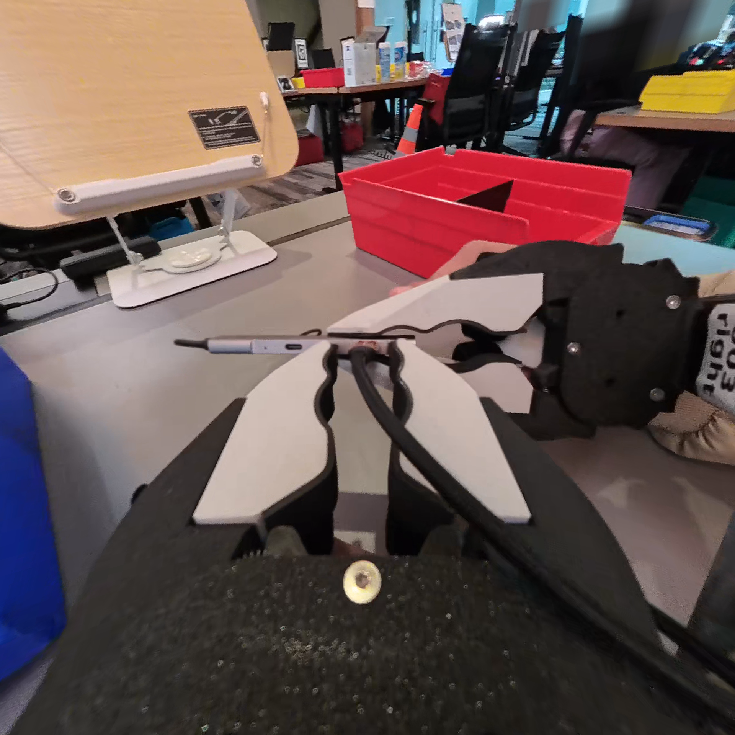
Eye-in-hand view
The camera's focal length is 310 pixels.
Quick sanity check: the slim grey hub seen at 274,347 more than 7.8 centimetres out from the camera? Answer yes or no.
Yes.

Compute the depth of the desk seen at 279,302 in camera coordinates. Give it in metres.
Around 0.384 metres.

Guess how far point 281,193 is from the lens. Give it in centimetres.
Around 311.3 centimetres.

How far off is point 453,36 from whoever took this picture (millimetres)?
Around 3149 millimetres.

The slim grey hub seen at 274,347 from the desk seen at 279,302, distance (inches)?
Around 10.3 inches.

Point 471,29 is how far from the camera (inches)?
Around 81.0 inches.

